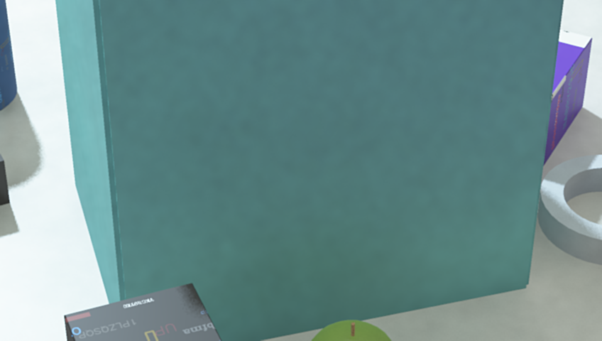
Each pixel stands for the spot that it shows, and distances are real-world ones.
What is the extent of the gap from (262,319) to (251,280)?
0.126 feet

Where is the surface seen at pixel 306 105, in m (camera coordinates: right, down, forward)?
(0.003, -0.041, 0.951)

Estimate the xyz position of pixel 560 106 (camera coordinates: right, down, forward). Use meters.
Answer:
(0.213, -0.052, 1.222)

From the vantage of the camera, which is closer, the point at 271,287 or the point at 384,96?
the point at 384,96

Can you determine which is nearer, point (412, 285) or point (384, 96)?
point (384, 96)

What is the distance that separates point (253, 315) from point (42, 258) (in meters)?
0.189

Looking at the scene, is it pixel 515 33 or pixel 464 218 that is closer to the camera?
pixel 515 33

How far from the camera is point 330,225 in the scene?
101.5cm

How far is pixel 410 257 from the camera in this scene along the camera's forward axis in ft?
3.458

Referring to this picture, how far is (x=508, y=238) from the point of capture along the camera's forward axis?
107.1 cm

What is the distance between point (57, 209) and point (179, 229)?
230 mm

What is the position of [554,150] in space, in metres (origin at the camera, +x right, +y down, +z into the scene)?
(0.212, -0.016, 1.246)

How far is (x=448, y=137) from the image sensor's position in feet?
3.280

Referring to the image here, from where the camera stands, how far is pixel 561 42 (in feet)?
4.101

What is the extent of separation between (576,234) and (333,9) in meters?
0.317

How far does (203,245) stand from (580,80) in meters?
0.422

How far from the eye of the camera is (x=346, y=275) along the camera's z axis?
41.21 inches

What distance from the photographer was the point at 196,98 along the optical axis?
924 mm

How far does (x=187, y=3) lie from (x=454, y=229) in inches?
11.07

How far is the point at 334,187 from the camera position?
39.23 inches

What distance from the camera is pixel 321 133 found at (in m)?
0.968
